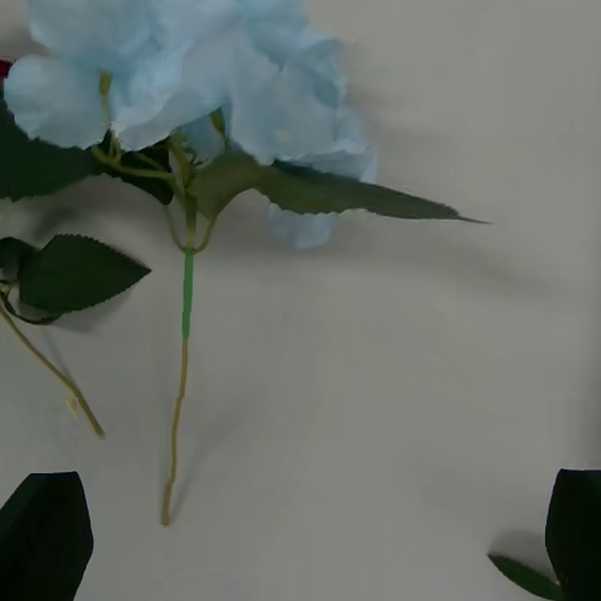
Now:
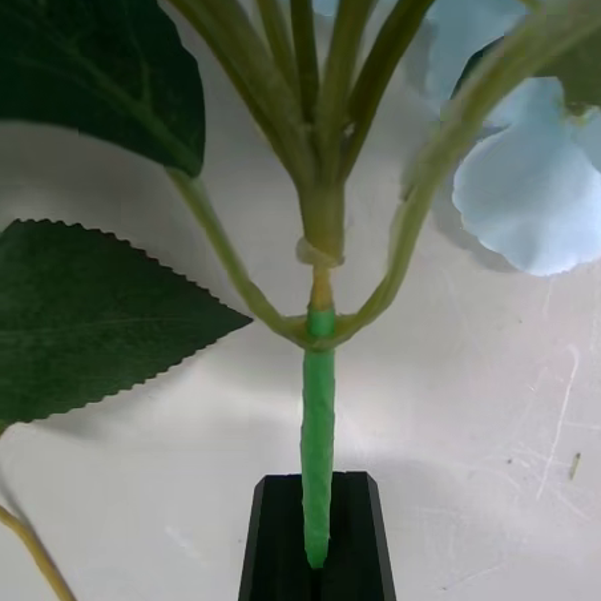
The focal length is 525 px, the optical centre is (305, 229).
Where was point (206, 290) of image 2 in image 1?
[129, 258]
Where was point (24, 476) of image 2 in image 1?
[68, 359]
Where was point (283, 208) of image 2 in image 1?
[157, 224]
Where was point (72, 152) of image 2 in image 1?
[78, 211]
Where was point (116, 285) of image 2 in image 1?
[95, 259]
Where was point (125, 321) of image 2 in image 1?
[100, 273]
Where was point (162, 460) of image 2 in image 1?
[125, 342]
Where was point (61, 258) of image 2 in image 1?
[74, 250]
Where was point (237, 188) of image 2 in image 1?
[139, 218]
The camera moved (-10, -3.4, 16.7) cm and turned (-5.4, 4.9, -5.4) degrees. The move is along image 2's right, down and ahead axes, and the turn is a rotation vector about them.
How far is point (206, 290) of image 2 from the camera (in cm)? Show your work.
In image 1: (129, 258)
Lens distortion: small
With the camera's turn undone = (129, 258) rotated by (5.4, -4.9, 5.4) degrees = (78, 189)
Disparity in x = 78 - 206 = -128 px
Pixels from centre = 78 - 305 = -227 px
Depth = (focal length × move right - pixels from centre × move ahead) / disparity = (525 × (-10) - (-227) × 16.7) / (-128) = (-5250 - (-3790.9)) / (-128) = -1459.1 / (-128) = 11.4 cm
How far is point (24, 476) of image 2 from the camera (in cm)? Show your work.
In image 1: (68, 359)
Lens distortion: small
With the camera's turn undone = (68, 359) rotated by (5.4, -4.9, 5.4) degrees = (7, 287)
Disparity in y = 287 - 476 = -189 px
Pixels from centre = 287 - 229 = 58 px
Depth = (focal length × move down - pixels from centre × move ahead) / disparity = (525 × (-3.4) - 58 × 16.7) / (-189) = (-1785 - 968.6) / (-189) = -2753.6 / (-189) = 14.6 cm
